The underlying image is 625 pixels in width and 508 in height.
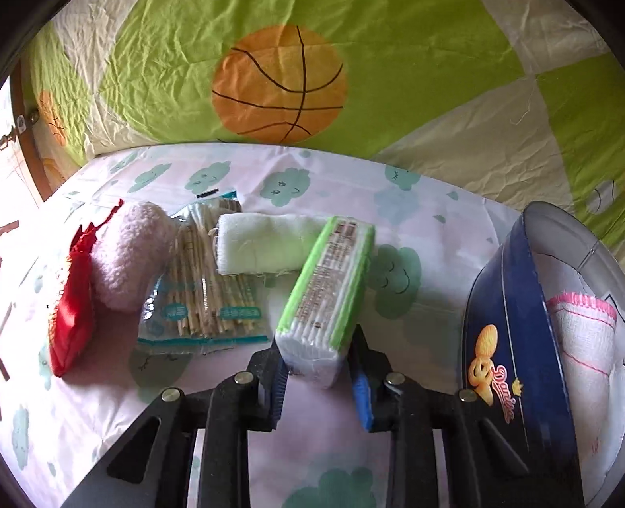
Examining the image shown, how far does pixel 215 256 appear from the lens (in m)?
0.138

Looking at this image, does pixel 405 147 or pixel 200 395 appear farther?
pixel 405 147

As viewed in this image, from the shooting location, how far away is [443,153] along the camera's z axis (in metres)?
0.233

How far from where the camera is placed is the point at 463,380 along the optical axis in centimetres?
10.3

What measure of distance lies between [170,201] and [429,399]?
0.840 ft

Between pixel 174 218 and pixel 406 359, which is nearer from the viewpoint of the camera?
pixel 406 359

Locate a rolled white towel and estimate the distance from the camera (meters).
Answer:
(258, 245), 0.125 meters

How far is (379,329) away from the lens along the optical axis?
5.19 inches

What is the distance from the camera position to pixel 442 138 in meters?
0.218

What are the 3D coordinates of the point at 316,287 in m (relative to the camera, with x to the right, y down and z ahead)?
(0.001, 0.012, 0.090)

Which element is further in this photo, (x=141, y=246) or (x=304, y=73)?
(x=304, y=73)

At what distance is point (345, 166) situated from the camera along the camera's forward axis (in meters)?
0.254

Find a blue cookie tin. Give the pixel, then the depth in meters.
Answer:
(513, 345), 0.074 meters

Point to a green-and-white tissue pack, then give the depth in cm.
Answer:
(326, 288), 8.9 cm

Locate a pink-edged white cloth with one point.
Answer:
(584,337)

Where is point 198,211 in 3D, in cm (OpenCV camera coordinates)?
(-7.9, -3.0, 15.5)

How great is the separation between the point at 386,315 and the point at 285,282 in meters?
0.065

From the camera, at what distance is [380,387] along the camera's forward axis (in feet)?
0.241

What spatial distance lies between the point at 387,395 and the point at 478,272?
0.481 ft

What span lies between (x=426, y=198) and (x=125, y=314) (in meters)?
0.276

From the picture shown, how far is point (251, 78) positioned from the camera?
19.7 cm
